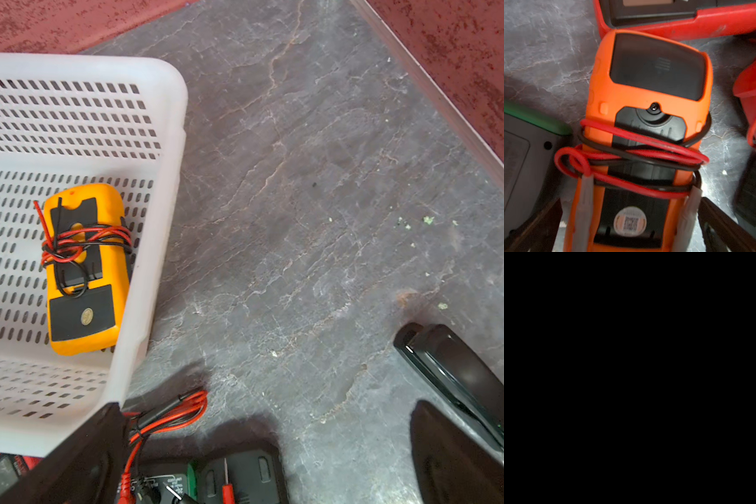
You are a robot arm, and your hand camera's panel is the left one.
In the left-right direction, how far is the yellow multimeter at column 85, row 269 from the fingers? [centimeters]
left 15.2
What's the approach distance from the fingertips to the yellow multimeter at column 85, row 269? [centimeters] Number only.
15.4
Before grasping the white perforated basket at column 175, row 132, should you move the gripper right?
No
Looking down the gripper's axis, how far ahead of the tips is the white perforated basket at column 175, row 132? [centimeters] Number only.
16.4
